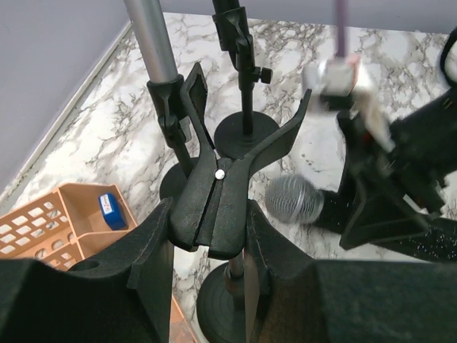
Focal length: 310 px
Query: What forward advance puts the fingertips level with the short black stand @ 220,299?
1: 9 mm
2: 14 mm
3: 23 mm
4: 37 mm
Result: 4
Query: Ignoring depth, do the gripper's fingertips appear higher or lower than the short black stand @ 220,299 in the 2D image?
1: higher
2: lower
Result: 1
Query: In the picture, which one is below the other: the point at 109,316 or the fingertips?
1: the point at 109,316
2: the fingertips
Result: 1
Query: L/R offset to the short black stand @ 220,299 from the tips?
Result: right by 2 mm
